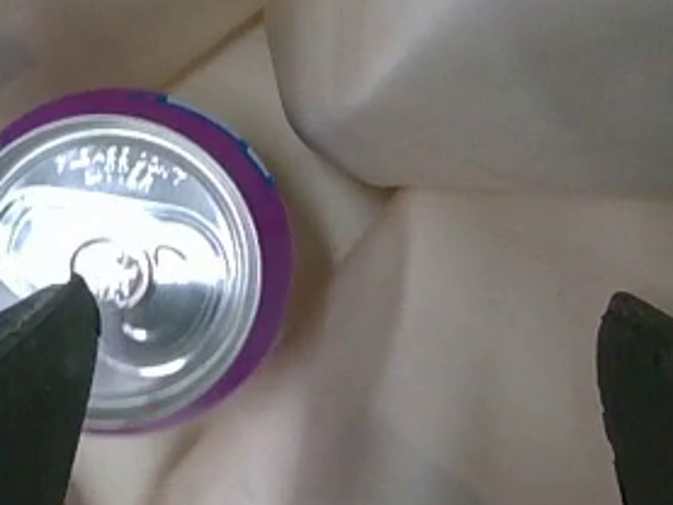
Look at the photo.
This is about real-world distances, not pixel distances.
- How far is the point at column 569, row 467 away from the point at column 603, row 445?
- 0.008m
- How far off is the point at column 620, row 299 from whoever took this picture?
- 0.145m
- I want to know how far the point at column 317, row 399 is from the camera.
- 0.231m
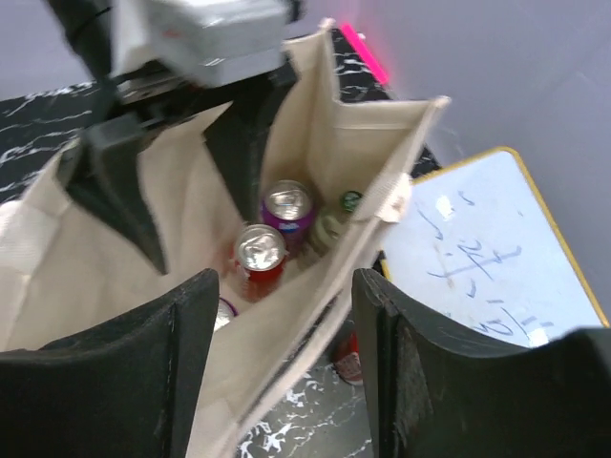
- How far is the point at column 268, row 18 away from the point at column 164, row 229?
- 0.278m
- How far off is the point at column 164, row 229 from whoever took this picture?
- 0.370m
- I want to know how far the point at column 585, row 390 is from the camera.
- 0.036m
